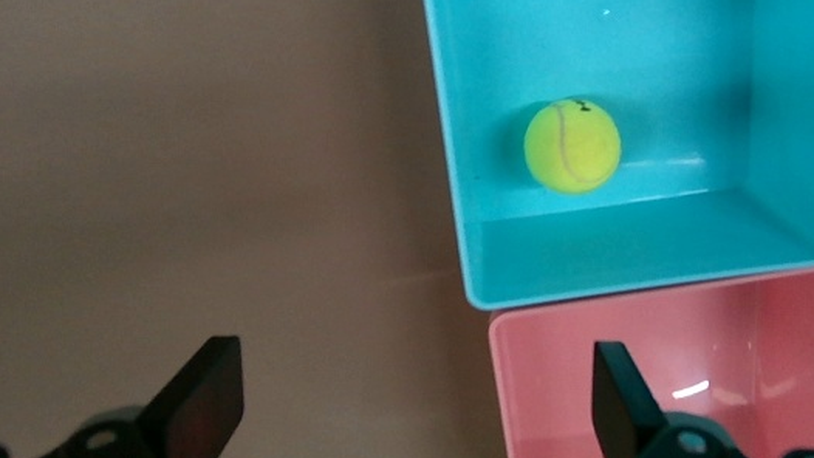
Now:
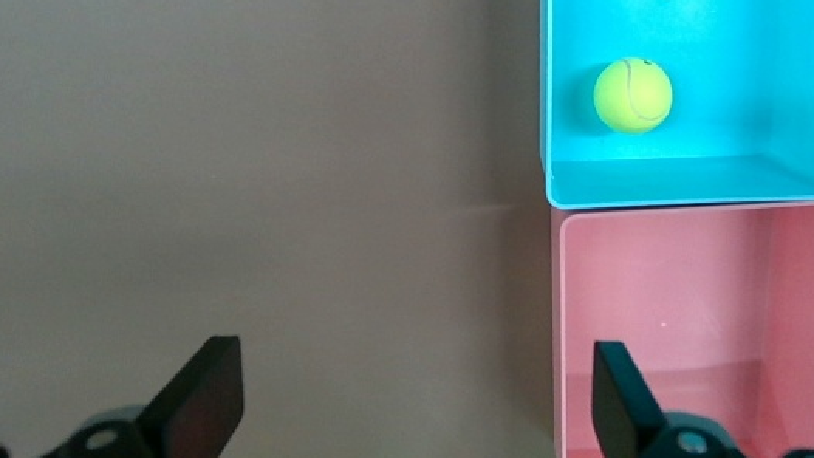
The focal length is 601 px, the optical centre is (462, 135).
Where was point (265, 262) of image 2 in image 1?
[168, 365]
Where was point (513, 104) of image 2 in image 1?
[428, 163]
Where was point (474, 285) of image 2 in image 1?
[413, 364]
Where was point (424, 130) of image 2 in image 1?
[326, 204]
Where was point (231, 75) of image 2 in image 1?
[79, 166]
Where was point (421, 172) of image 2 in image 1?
[331, 251]
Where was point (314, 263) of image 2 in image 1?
hidden
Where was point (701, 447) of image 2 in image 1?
on the gripper
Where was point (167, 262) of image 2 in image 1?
[55, 377]
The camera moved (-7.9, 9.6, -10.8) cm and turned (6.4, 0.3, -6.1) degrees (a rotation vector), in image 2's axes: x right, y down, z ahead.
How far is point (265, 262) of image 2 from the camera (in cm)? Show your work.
Match in image 1: (168, 365)
Lens distortion: small
With the camera's turn undone = (168, 365) rotated by (-6.4, -0.3, 6.1) degrees = (122, 411)
Disparity in y = 411 - 262 = 149 px
Pixels from centre = 411 - 135 = 276 px
Depth = (focal length * move down - pixels from centre * move ahead) / disparity = (601 * 9.6 - 276 * (-10.8)) / 149 = (5769.6 - (-2980.8)) / 149 = 8750.4 / 149 = 58.7 cm
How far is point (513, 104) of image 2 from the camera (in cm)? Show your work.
Match in image 1: (428, 163)
Lens distortion: small
With the camera's turn undone = (428, 163) rotated by (-6.4, -0.3, 6.1) degrees = (418, 227)
Disparity in y = 227 - 104 = 123 px
Pixels from centre = 227 - 135 = 92 px
Depth = (focal length * move down - pixels from centre * move ahead) / disparity = (601 * 9.6 - 92 * (-10.8)) / 123 = (5769.6 - (-993.6)) / 123 = 6763.2 / 123 = 55.0 cm
